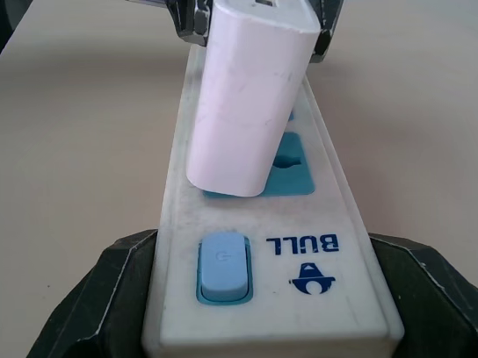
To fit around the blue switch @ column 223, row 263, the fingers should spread 1.2 centimetres.
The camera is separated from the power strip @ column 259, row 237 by 8.8 centimetres.
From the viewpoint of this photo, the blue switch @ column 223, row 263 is 8.0 centimetres away.
